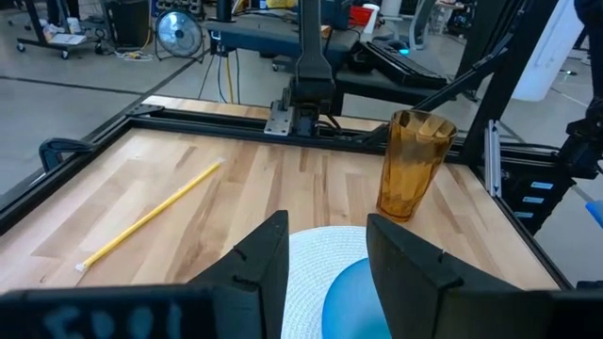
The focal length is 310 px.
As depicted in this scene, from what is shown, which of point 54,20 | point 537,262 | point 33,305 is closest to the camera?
point 33,305

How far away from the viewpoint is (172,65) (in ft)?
11.701

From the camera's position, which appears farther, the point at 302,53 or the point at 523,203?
the point at 523,203

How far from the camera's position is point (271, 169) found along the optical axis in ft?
1.845

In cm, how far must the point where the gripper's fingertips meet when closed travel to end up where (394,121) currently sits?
34.5

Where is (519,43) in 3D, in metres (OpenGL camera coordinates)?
(0.372, 0.222, -0.521)

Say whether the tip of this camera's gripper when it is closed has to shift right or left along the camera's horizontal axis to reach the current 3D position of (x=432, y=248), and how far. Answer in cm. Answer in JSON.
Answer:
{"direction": "right", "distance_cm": 2.3}

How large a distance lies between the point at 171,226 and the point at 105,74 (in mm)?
3420

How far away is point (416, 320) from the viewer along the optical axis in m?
0.070

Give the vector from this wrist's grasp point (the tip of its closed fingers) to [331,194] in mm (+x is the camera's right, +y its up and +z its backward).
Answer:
(36, -19, -409)

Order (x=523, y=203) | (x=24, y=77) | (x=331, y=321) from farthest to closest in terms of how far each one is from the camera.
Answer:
(x=24, y=77), (x=523, y=203), (x=331, y=321)

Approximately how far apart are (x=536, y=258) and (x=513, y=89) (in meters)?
0.307

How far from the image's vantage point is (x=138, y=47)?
145.86 inches

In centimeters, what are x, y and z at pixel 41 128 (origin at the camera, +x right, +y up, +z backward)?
(-187.9, 31.4, -216.3)

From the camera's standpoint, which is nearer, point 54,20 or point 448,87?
point 448,87

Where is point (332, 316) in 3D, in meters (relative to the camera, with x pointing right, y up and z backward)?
(0.026, -0.135, -0.284)

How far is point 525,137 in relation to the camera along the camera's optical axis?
2.788 m

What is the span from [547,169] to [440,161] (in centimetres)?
39.1

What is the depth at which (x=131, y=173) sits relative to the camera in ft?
1.665

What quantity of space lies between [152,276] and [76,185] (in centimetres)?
23.5

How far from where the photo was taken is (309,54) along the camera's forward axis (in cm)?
57.0

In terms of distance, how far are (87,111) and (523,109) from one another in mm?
4333

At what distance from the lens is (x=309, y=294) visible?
0.355 m

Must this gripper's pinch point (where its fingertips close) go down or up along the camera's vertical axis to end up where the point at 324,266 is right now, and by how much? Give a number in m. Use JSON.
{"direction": "down", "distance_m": 0.102}

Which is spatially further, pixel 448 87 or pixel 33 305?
pixel 448 87

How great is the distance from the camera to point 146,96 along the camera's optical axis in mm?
2766

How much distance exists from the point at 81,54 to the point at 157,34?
38.46 inches
